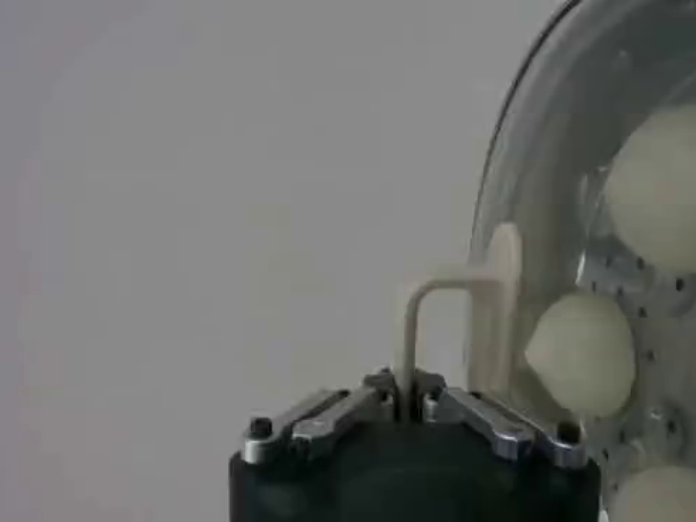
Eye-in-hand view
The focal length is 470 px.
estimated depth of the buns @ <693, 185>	19.4 cm
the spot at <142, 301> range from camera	52.0 cm
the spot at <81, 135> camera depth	48.5 cm
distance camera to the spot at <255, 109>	48.5 cm
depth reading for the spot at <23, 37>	46.6 cm
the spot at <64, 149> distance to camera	48.7 cm
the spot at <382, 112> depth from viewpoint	48.9 cm
